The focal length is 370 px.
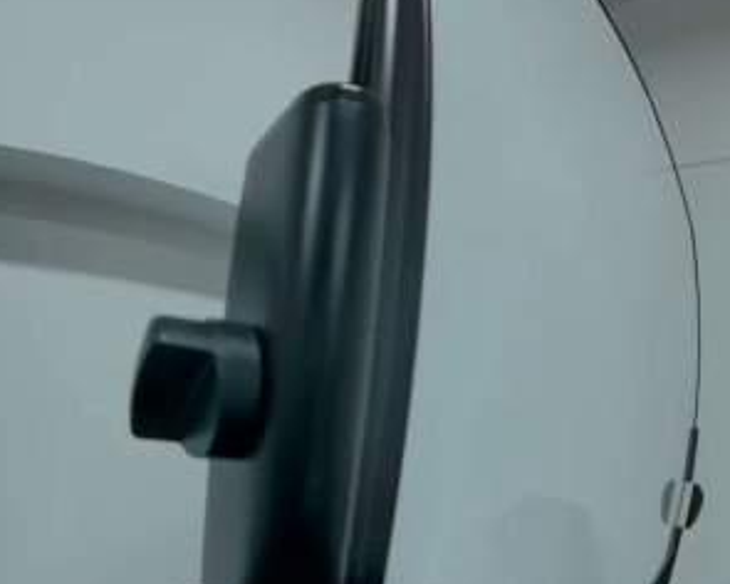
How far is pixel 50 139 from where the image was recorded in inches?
20.42

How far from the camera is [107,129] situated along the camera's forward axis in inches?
23.25

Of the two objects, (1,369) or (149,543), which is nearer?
(1,369)

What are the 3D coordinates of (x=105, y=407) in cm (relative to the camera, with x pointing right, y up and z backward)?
(-52.0, -20.2, -61.4)

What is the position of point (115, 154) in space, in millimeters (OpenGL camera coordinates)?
(-420, 269, -591)

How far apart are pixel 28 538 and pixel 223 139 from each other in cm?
89.6

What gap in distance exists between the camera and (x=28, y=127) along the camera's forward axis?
496 millimetres

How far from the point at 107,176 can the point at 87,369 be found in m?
0.371

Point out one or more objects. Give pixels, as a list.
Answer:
- whiteboard (528, 280)

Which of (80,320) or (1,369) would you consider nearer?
(1,369)

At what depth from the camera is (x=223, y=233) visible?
871 mm

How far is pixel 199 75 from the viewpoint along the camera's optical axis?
29.05 inches

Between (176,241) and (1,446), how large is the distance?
56.1cm

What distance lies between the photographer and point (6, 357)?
0.505 metres

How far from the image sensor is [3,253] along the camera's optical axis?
1.772 ft

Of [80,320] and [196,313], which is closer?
[80,320]

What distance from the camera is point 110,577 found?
513mm

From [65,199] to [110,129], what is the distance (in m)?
0.180
